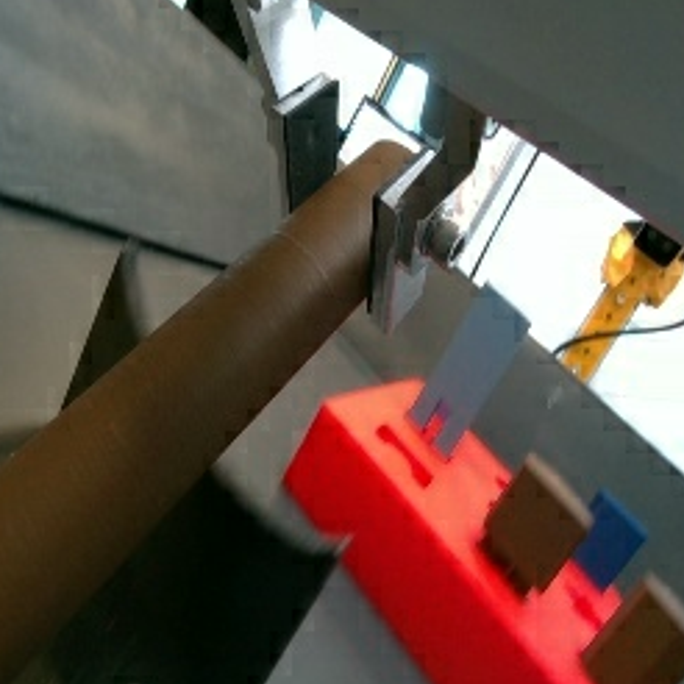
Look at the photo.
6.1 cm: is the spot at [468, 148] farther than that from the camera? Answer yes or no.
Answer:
Yes
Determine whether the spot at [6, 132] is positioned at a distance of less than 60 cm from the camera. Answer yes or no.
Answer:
Yes
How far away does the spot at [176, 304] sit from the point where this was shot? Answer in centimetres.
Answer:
35 cm
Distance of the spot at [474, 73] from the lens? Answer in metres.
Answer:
0.07 m
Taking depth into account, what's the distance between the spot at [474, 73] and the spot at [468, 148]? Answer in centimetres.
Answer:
4 cm
